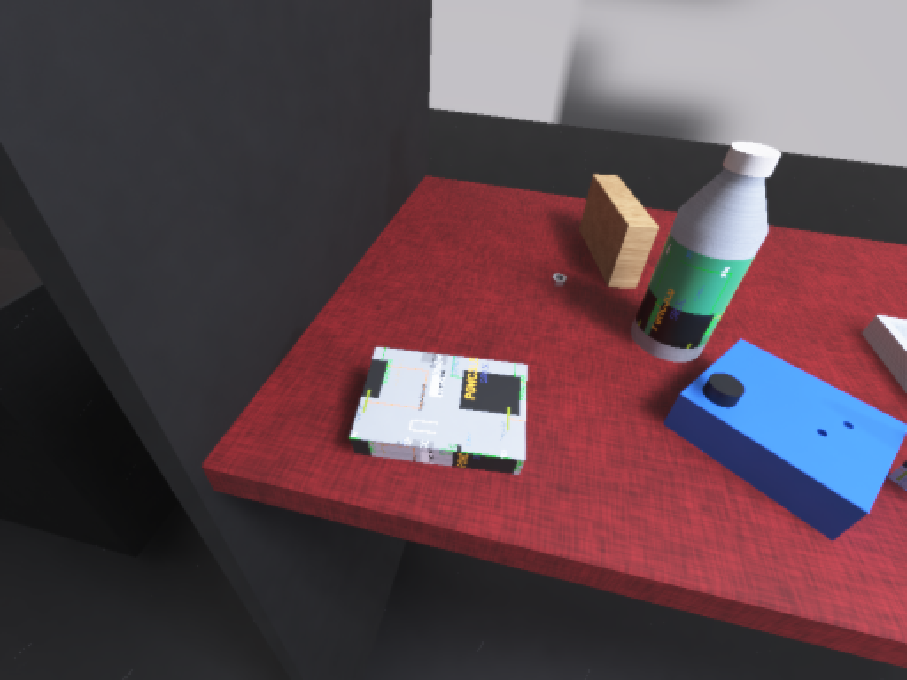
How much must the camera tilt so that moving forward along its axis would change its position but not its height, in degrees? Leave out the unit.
40

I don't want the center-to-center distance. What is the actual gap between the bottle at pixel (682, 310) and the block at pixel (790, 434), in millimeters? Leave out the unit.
20

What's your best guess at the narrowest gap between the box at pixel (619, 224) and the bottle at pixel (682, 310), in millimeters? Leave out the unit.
50

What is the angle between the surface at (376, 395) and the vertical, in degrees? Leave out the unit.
78

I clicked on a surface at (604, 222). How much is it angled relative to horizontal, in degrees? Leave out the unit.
90

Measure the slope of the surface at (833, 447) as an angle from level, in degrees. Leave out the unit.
0

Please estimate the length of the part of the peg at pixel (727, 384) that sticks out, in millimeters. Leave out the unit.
11

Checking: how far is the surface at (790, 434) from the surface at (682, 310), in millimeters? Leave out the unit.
111

